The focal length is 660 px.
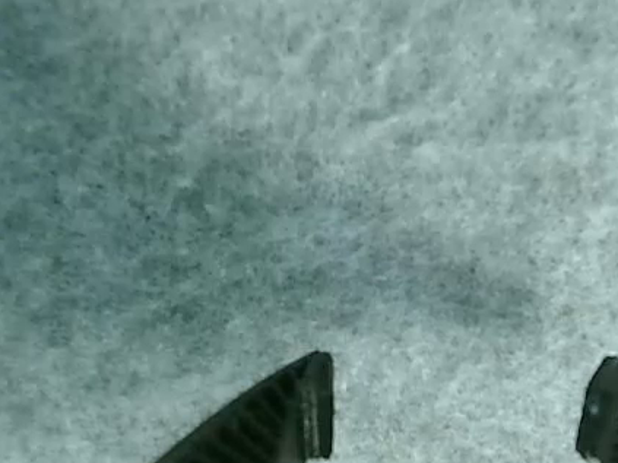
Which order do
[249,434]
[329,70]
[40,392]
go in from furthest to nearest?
1. [40,392]
2. [329,70]
3. [249,434]

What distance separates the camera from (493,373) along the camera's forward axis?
0.13 metres

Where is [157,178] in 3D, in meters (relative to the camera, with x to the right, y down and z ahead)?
(-0.029, -0.010, 0.133)

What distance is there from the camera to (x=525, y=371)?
133 millimetres

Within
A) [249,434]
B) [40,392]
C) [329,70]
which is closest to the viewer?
[249,434]

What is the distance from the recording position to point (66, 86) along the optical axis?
0.431 ft

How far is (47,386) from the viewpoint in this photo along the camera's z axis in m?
0.14

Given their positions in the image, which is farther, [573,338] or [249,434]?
[573,338]

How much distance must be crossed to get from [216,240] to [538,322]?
0.07m

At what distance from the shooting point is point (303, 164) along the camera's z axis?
0.13 metres

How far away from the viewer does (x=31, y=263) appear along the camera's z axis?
5.50 inches

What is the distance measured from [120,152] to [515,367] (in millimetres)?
90

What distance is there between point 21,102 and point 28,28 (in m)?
0.01

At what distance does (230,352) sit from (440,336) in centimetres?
4.4

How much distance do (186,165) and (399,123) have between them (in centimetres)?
4.2

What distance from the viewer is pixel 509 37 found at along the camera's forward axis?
0.12 m

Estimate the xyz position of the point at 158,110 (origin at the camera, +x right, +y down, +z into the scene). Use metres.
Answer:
(-0.028, -0.023, 0.130)

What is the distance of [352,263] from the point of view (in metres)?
0.13

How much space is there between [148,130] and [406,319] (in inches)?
2.47

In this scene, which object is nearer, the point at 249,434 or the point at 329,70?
the point at 249,434

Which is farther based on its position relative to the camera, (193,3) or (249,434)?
(193,3)

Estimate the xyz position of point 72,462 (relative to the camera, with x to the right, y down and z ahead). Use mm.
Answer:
(-51, 50, 148)

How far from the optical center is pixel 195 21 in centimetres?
12.6
